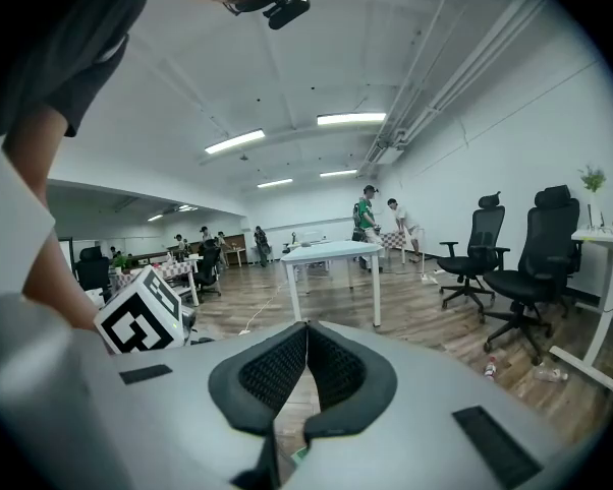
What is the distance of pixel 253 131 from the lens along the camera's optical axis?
7.076 feet

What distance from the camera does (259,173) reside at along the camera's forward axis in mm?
4806

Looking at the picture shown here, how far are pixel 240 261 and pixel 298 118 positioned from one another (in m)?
5.218

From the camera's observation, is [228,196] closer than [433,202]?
No

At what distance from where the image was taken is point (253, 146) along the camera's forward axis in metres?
3.223

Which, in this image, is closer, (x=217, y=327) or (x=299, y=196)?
(x=217, y=327)

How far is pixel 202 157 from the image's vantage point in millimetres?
3308

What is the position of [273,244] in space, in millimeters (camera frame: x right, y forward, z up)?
(-1283, 5860, 21)

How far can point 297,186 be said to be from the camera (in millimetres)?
5561

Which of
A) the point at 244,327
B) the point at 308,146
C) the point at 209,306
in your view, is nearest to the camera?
the point at 244,327

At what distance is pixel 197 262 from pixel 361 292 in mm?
3665

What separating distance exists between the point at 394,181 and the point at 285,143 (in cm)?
337.1

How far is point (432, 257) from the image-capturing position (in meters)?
2.958

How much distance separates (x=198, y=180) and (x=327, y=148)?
11.879 feet

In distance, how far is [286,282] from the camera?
10.086ft

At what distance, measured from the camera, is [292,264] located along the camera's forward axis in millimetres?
1229

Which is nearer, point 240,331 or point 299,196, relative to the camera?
point 240,331

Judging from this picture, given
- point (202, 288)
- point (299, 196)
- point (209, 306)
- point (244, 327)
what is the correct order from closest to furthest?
point (244, 327)
point (209, 306)
point (202, 288)
point (299, 196)

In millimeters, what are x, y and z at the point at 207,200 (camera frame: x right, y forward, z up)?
(-2729, 3722, 1218)

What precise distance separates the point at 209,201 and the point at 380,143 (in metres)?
4.717

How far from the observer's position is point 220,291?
281.4cm

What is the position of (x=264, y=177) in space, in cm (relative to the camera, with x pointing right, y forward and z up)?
(-149.9, 508.2, 239.7)

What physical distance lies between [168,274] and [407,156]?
546.8 cm
